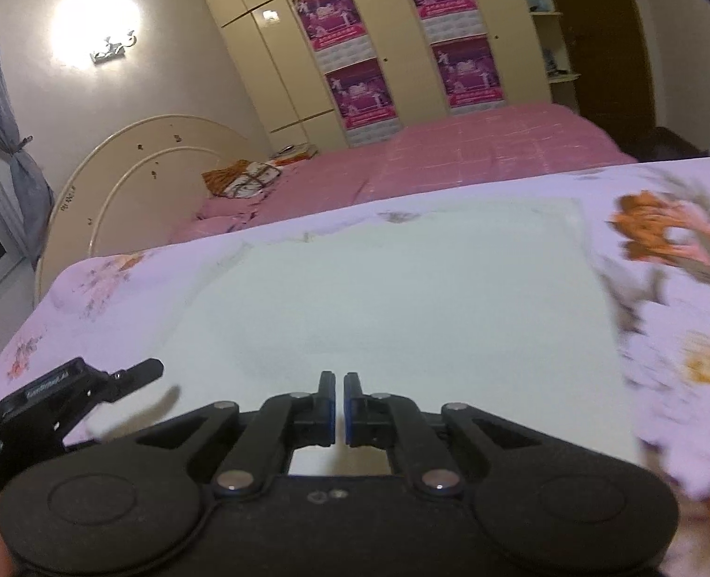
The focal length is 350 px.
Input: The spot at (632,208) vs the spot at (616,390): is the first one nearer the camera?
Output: no
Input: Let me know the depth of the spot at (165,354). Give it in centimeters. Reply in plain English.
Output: About 29.0 cm from the camera.
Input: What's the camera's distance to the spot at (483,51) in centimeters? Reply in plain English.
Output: Close to 177.6 cm.
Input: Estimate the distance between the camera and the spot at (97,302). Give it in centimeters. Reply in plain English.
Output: Roughly 48.0 cm.
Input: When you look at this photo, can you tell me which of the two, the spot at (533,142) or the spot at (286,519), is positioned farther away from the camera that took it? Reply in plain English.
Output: That would be the spot at (533,142).
